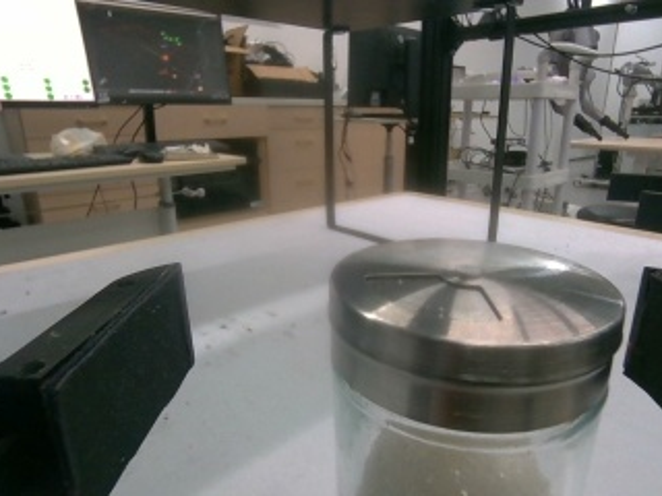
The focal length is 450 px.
Q1. Range to the point at (52, 273)?
A1. 0.37 meters

Q2. Range to the point at (243, 213)?
A2. 2.87 meters

Q3. Range to the point at (381, 207)?
A3. 0.60 meters

Q4. Range to the point at (187, 32)?
A4. 1.60 meters

Q5. Range to the point at (185, 410)?
A5. 0.20 meters

Q6. Range to the point at (524, 182)?
A6. 1.65 meters

Q7. distance camera the point at (104, 21)
A7. 1.46 meters

Q8. Straight-line distance, the point at (104, 21) to the point at (381, 207)?
A8. 1.34 meters

